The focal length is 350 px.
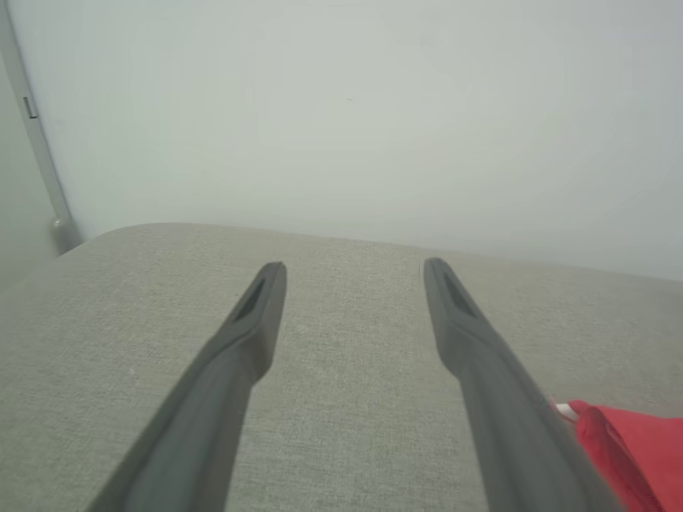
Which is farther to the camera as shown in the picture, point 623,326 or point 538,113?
point 538,113

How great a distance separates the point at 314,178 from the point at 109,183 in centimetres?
41.1

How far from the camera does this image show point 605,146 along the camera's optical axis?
525 mm

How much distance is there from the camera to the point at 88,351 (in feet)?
0.921

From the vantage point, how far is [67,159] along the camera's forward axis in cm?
69.6

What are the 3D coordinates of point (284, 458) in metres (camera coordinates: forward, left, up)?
(0.211, 0.033, -0.119)

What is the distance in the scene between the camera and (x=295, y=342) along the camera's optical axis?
0.292 m

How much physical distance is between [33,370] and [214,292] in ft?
0.459

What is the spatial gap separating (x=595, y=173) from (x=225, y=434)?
0.682m

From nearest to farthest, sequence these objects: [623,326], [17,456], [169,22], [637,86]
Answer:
[17,456], [623,326], [637,86], [169,22]

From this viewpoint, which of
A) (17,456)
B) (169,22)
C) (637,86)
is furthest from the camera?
(169,22)

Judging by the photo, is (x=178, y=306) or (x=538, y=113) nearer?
(x=178, y=306)

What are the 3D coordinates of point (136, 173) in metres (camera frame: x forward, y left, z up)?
(0.687, 0.388, 0.157)

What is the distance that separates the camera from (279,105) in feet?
1.902

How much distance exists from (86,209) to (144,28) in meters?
0.389

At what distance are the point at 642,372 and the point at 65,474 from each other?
1.364ft

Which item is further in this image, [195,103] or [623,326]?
[195,103]

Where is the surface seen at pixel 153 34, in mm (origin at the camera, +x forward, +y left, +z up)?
(558, 299, 353)

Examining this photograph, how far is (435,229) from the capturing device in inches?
25.31

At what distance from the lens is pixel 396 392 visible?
25.3 centimetres

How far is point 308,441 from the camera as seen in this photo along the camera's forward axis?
22.1 centimetres

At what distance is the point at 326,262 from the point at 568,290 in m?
0.284

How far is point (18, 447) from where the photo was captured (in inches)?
8.47
